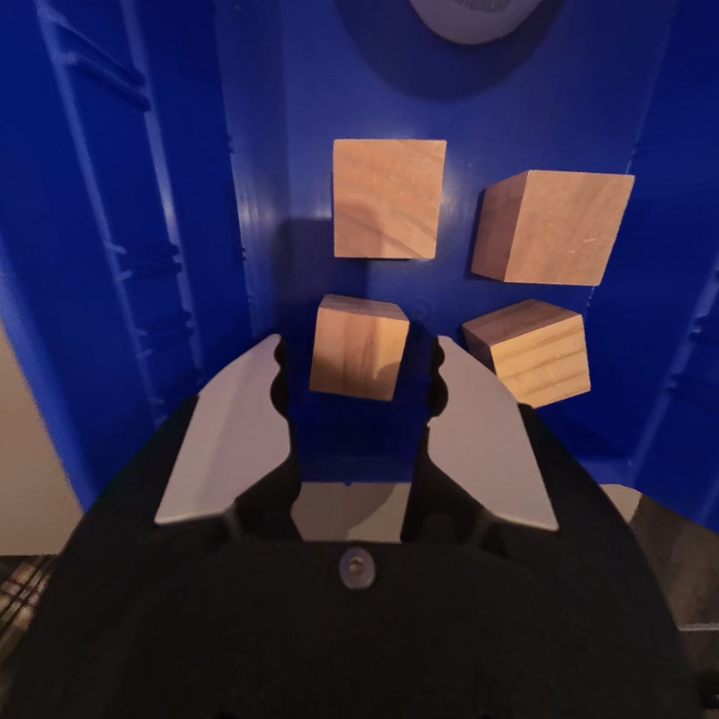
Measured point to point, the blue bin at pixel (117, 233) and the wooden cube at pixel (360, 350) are 0.088 m apart.
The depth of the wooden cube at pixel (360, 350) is 0.131 m.
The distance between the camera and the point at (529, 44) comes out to 0.123 m.
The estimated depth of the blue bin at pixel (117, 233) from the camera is 0.082 m.
